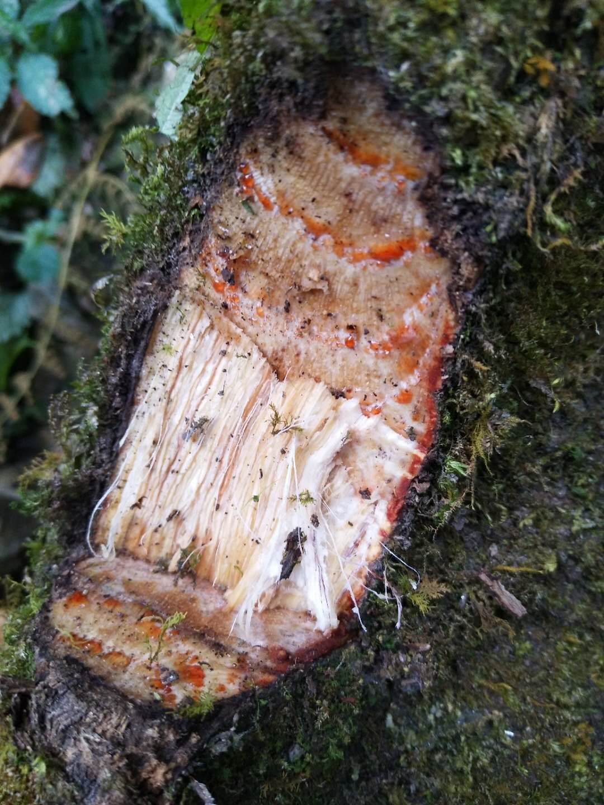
How wide should I open the fingers to get around the small green sprout @ (162, 633)? Tell me briefly.

7 mm or so.

Need the fibrous wood core's length. Tell me briefly.

Approximately 175 mm.

What's the actual width across the fibrous wood core? Tell me briefly.

Close to 78 mm.

So how long's the small green sprout @ (162, 633)? Tell me briefly.

16 mm end to end.

How far is the small green sprout @ (162, 633) away from the fibrous wood core @ (274, 416)? Answer in a sentence.

I get 65 mm.

